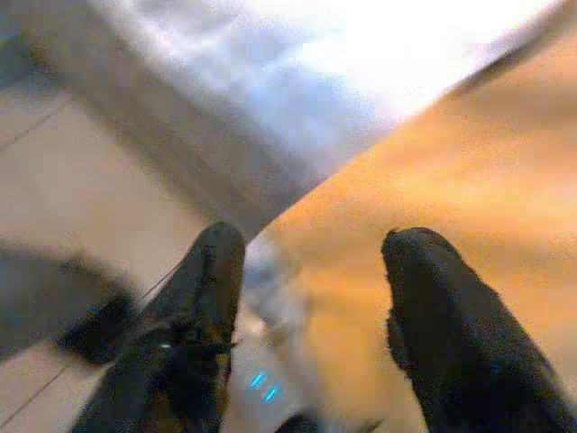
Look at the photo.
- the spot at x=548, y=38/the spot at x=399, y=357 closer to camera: The spot at x=399, y=357
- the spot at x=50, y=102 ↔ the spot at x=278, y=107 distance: 0.94 m
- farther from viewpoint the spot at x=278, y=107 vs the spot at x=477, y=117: The spot at x=278, y=107
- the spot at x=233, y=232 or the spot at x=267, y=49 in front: The spot at x=233, y=232
